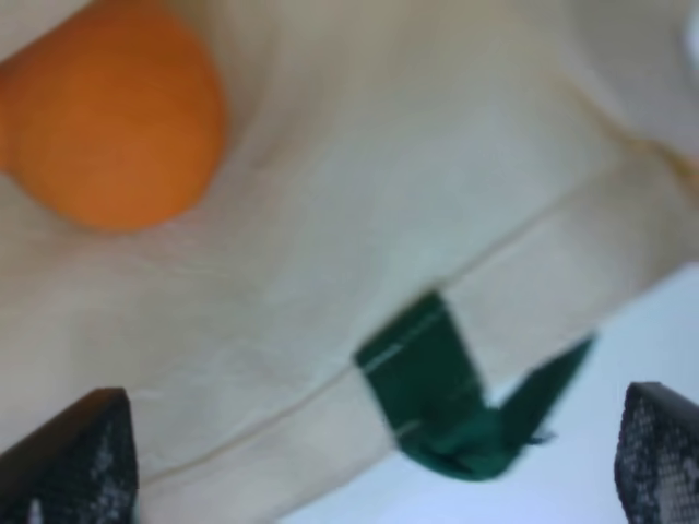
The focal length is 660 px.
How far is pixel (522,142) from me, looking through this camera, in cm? Approx. 28.6 cm
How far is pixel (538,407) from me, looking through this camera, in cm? Approx. 29.5 cm
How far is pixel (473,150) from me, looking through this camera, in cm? Approx. 28.3 cm
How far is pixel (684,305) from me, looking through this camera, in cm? Approx. 29.1 cm
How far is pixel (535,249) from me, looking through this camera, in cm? Approx. 29.0 cm
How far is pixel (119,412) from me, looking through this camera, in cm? Approx. 11.0 cm
